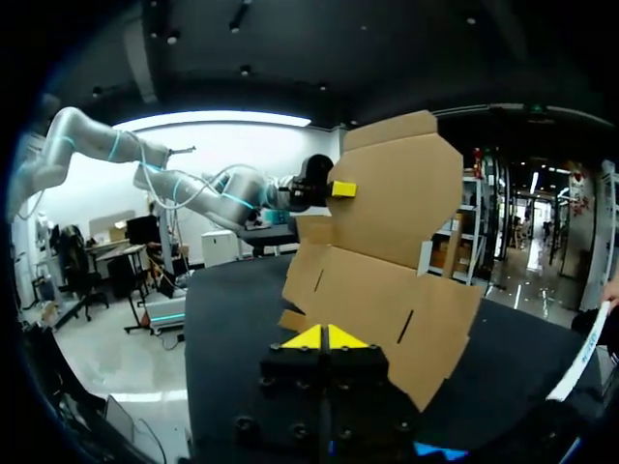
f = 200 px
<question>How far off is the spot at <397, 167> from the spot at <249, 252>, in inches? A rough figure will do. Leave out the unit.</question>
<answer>118</answer>
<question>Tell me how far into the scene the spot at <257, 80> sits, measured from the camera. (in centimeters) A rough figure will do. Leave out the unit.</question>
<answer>243</answer>
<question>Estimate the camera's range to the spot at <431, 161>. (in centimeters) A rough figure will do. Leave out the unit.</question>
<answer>21</answer>
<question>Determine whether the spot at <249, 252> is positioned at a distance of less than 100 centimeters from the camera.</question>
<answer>no</answer>
